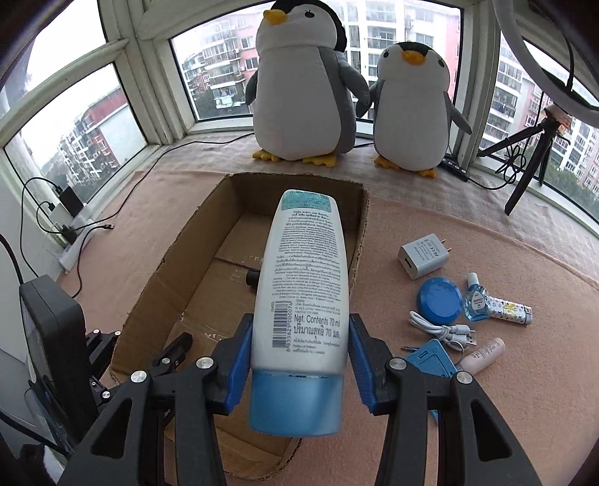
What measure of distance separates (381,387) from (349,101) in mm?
368

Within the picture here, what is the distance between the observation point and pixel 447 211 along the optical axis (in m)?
0.271

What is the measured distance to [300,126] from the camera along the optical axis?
0.308 m

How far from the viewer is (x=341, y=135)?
12.56 inches

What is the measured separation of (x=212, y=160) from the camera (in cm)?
41.5

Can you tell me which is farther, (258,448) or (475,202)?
(475,202)

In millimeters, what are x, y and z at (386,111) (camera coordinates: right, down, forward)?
(123, -213, 265)

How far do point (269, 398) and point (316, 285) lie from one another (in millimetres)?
54

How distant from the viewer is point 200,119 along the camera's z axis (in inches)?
20.57

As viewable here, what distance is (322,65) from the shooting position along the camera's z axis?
0.767 ft

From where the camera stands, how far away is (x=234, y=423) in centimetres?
15.6

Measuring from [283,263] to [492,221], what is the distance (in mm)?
331

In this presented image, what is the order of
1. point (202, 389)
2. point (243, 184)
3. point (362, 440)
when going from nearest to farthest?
point (202, 389)
point (362, 440)
point (243, 184)

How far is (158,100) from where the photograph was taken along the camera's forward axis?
0.414 m

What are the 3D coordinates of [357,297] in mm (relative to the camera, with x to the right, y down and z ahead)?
(55, 37, 217)

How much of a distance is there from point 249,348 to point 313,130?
1.052ft

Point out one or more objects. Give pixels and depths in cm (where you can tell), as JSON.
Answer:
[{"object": "open cardboard box", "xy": [150, 284], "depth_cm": 17.9}, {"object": "black tripod", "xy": [536, 160]}, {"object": "pink carpet", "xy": [530, 399]}, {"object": "coiled white cable", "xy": [442, 329]}, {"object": "patterned tube", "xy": [511, 310]}, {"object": "small blue bottle", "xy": [477, 301], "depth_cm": 17.6}]

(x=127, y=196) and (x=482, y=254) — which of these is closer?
(x=482, y=254)
